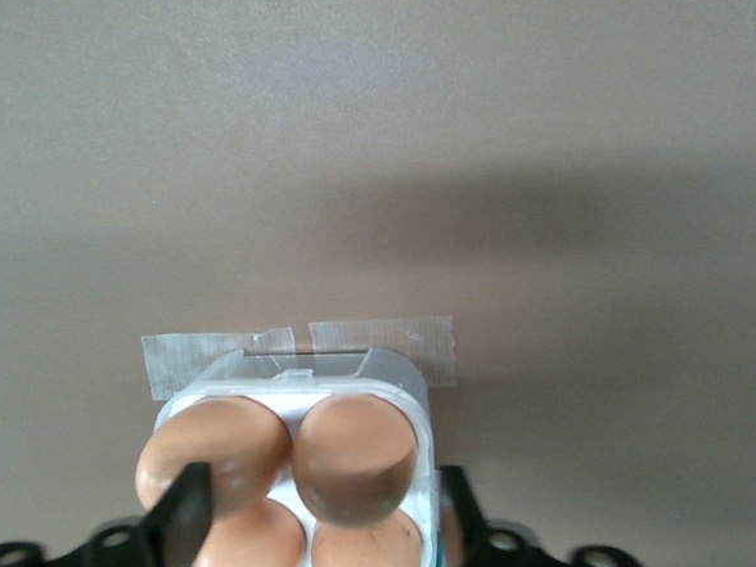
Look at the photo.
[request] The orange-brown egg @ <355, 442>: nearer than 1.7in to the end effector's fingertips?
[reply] Yes
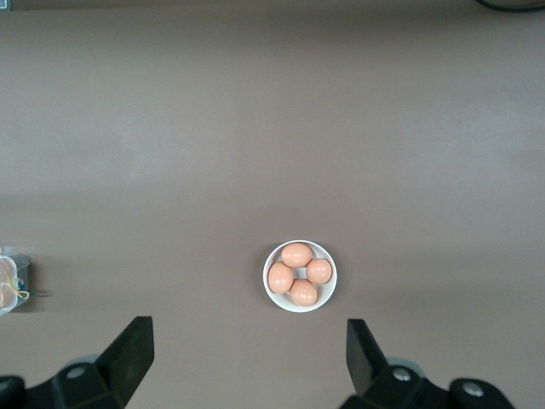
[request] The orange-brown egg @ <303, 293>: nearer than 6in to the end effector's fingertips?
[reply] No
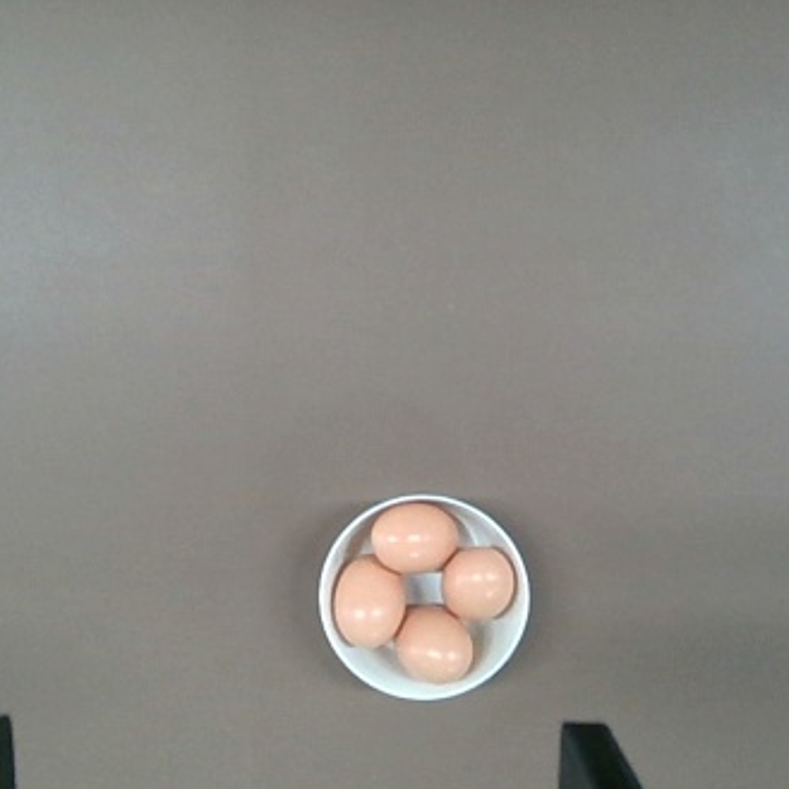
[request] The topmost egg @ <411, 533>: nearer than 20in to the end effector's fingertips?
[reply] Yes
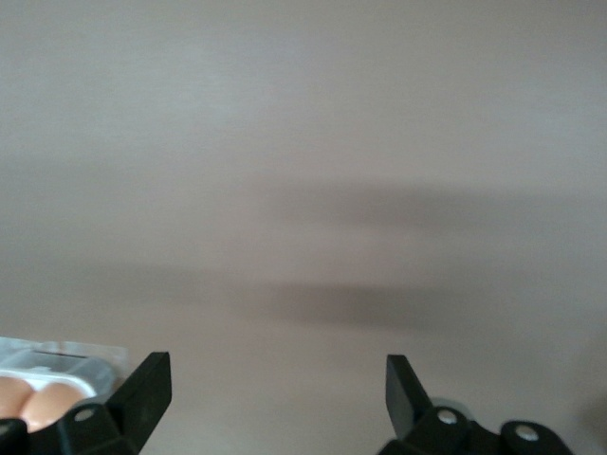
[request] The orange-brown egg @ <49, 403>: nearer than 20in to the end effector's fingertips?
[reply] Yes
